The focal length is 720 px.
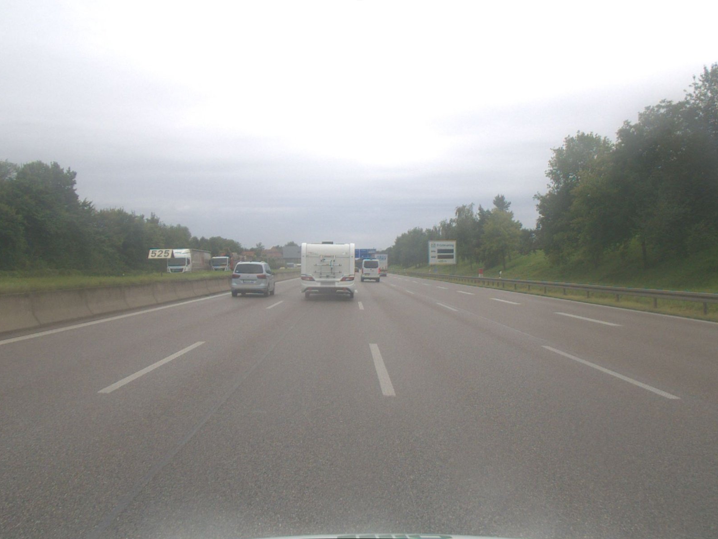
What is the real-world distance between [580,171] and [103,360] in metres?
55.4

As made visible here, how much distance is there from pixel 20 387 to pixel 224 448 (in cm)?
414

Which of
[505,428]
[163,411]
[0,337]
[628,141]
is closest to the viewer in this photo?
[505,428]

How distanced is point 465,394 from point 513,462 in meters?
3.05

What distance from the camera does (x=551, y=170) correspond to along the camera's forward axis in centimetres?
7150

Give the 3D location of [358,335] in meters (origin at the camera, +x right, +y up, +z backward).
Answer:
(-0.01, -1.42, -16.31)

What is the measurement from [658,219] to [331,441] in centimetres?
4409

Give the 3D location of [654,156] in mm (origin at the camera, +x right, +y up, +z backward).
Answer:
(22819, 8368, -56083)

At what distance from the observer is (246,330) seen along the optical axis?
17167mm

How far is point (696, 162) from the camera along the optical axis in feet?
152

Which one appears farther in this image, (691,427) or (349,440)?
(691,427)

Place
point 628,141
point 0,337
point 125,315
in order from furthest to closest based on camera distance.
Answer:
point 628,141
point 125,315
point 0,337

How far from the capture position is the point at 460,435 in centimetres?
669

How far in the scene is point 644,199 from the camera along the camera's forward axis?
53.2 metres

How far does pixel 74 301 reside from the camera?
19652 millimetres

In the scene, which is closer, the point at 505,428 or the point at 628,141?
the point at 505,428

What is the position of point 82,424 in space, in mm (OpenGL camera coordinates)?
(-2638, -1408, -6906)

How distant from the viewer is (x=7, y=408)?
7.66 m

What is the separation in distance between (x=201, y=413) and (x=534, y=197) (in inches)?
2642

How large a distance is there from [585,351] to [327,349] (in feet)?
15.9

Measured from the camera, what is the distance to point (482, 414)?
759 centimetres

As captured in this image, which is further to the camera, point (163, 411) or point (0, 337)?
point (0, 337)

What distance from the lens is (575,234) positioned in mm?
68830
